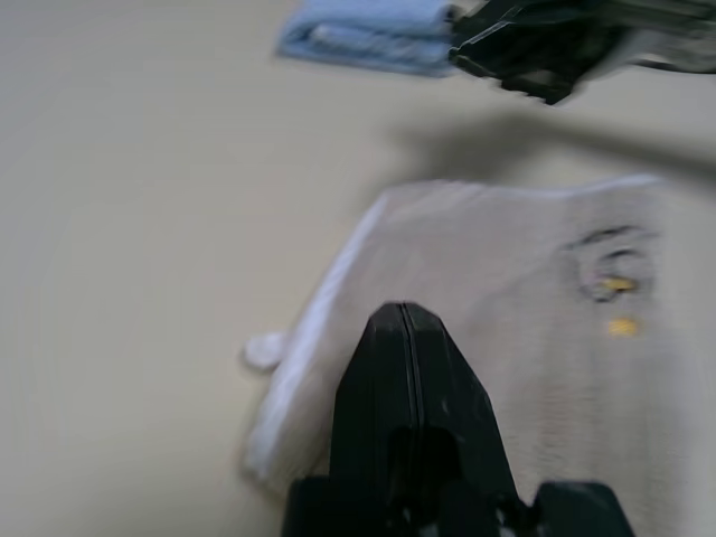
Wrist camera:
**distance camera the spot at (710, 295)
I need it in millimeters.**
approx. 253 millimeters

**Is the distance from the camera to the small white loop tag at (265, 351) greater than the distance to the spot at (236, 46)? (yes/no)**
no

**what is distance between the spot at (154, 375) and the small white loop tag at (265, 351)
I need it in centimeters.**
approx. 4.6 centimeters

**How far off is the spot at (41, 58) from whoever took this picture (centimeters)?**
approx. 40.3 centimeters

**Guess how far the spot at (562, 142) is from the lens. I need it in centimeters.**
approx. 36.7 centimeters

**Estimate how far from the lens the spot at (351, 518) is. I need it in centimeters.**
approx. 6.4 centimeters

